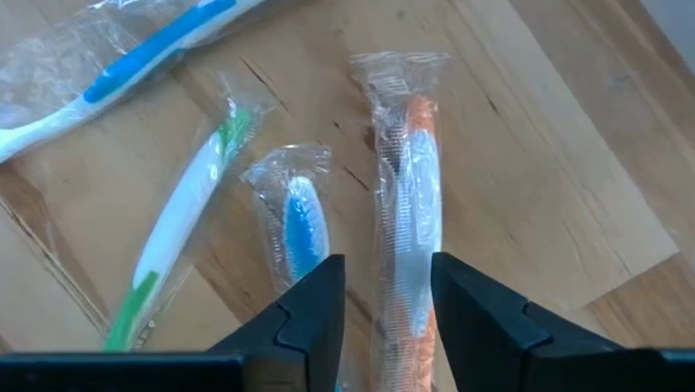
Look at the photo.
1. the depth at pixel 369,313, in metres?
~0.130 m
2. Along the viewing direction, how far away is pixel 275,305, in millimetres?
~73 mm
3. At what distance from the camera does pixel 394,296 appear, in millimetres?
~120 mm
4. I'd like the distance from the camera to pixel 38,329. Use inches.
~6.0 in
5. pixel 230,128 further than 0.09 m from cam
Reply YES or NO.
YES
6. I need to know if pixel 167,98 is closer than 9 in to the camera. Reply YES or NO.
YES
